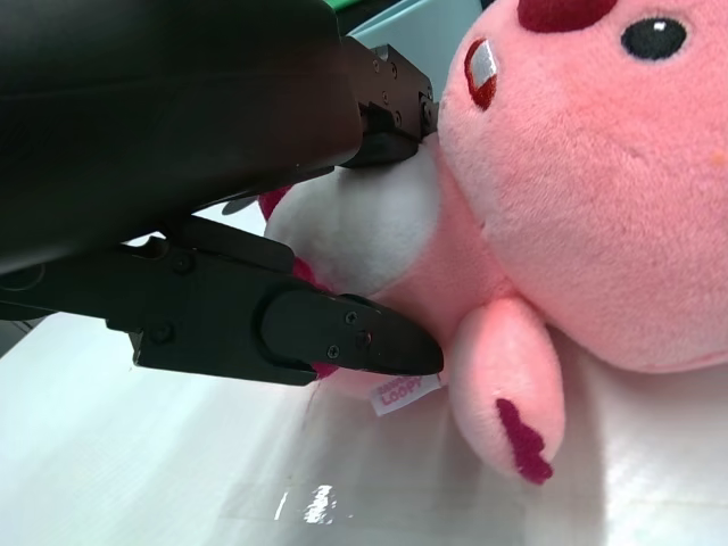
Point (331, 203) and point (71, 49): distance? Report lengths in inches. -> 3.1
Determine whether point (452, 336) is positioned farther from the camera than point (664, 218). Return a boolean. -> true
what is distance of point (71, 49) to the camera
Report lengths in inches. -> 2.1
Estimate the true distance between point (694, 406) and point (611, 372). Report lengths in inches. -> 0.9
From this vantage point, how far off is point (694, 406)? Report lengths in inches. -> 4.6
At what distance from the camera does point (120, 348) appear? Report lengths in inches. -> 12.1
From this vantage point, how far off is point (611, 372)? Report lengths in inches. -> 5.3
